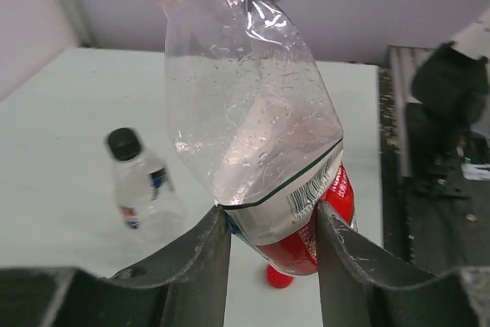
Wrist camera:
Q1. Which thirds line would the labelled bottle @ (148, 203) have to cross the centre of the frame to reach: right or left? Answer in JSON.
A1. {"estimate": "right"}

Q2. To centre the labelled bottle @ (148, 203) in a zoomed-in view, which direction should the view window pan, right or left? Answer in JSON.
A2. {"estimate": "left"}

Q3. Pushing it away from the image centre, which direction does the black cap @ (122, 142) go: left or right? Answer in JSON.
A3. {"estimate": "left"}

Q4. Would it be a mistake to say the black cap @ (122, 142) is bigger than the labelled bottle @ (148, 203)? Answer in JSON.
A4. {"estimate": "yes"}

